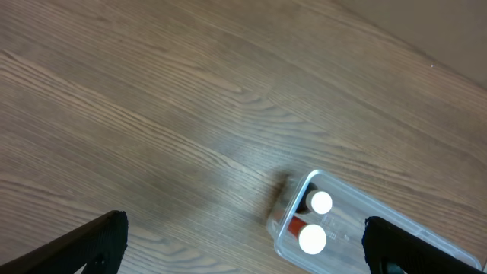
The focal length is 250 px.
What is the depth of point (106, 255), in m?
0.083
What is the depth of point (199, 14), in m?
0.445
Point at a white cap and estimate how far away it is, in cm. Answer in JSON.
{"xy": [312, 238], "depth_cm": 29.2}
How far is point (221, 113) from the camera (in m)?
0.433
